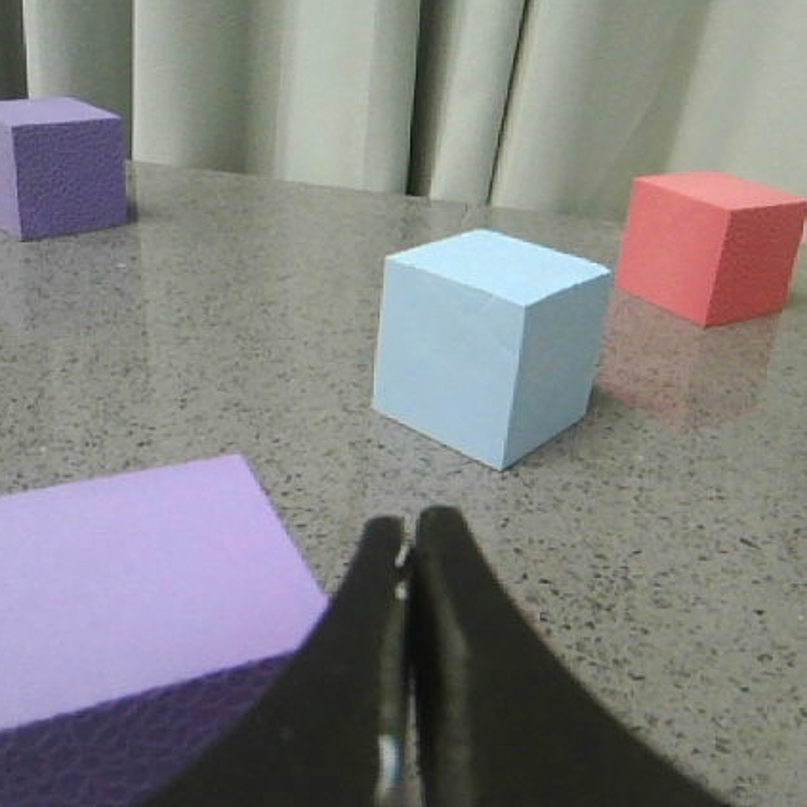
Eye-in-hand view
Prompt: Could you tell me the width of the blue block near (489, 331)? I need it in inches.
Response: 3 inches

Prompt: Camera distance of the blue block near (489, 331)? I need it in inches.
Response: 12 inches

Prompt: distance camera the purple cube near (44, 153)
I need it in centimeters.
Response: 48 centimeters

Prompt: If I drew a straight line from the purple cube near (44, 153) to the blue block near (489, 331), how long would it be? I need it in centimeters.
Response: 29 centimeters

